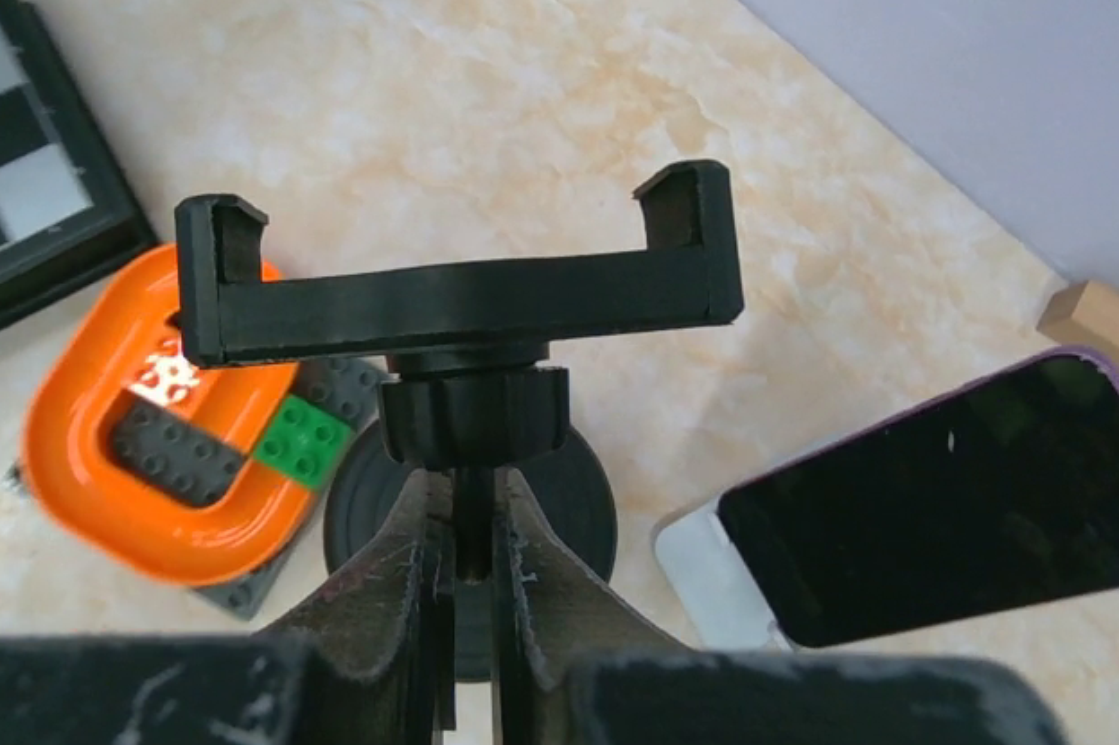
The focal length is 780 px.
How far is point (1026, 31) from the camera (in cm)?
33.5
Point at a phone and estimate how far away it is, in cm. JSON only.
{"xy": [1015, 499], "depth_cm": 24.0}
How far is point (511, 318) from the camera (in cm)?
10.0
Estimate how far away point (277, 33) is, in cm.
41.1
